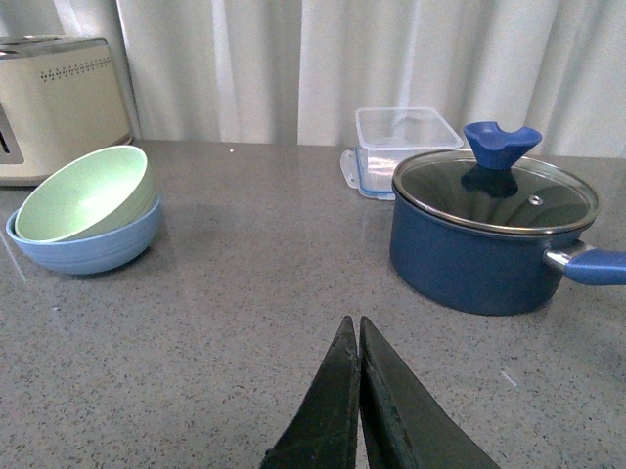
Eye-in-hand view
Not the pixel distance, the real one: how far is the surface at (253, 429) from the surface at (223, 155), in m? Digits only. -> 0.527
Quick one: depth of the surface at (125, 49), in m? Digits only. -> 0.659
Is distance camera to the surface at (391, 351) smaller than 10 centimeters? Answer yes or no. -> Yes.
